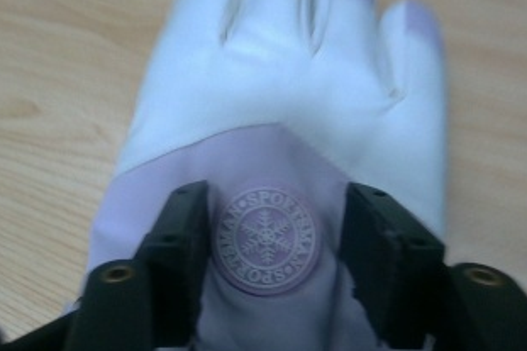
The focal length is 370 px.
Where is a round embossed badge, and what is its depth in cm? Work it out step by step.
Pixel: (266, 243)
Edge pixels: (266, 187), (266, 294)
Size in pixels = 294 - 187 = 107 px
Actual size ≈ 2.6 cm
Distance from the camera = focal length · actual size / size in pixels = 370 · 2.6 / 107 = 9.0 cm
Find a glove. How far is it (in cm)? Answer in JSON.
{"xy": [292, 105], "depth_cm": 10.6}
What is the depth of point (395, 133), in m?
0.107
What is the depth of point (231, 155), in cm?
9.8
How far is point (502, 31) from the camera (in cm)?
16.9
